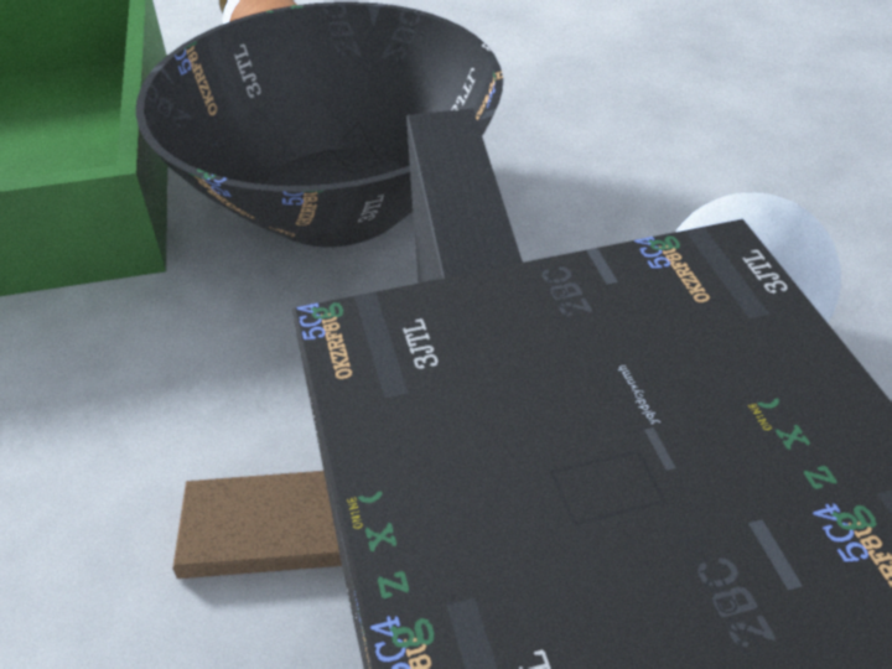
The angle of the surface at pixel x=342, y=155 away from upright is 89 deg.
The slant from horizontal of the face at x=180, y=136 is 57 deg.
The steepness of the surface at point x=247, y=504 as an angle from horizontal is 0 deg.
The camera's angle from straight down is 46 deg.
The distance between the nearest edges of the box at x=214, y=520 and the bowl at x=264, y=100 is 11 cm.
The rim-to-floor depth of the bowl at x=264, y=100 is 6 cm.
